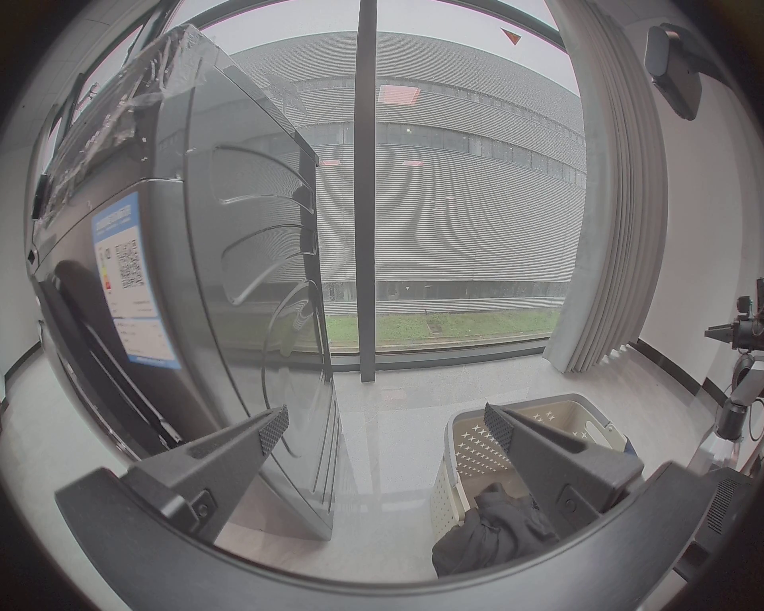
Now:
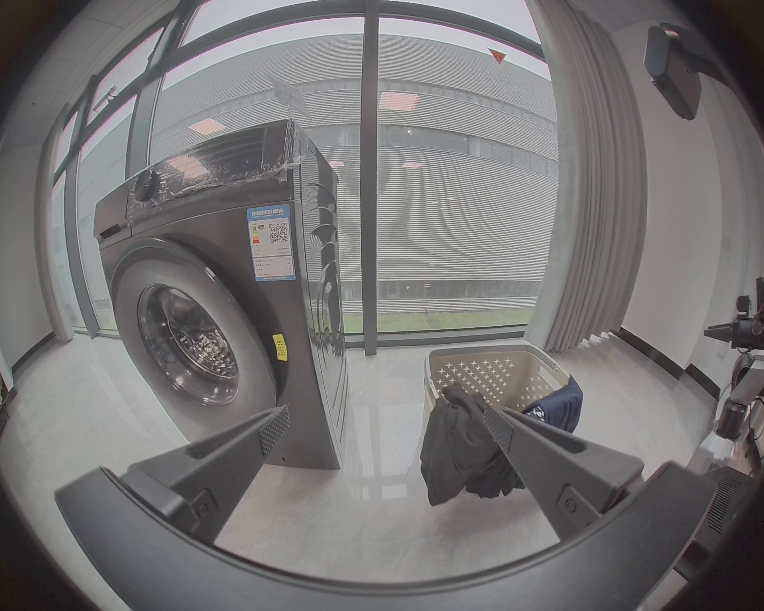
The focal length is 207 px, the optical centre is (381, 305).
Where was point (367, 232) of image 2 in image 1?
[362, 231]
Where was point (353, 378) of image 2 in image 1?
[347, 413]
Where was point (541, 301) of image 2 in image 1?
[566, 316]
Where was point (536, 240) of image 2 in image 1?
[559, 245]
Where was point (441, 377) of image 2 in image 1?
[462, 438]
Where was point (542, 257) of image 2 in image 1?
[564, 263]
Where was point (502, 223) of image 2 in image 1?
[523, 224]
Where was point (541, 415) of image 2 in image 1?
hidden
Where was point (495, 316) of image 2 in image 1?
[511, 331]
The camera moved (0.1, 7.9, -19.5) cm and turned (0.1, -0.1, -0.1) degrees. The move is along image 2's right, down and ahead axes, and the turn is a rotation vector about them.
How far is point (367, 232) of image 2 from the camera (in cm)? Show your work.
Match in image 1: (362, 231)
Lens distortion: small
Corrected for the turn = (362, 231) rotated by (-0.1, 0.1, 0.1) degrees = (363, 231)
Shift in x = 363 − 367 = -4 px, too small to triangulate
Estimated depth ≈ 87.5 cm
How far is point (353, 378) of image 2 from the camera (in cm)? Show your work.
Match in image 1: (347, 413)
Lens distortion: too large to triangulate
Estimated depth ≈ 94.0 cm
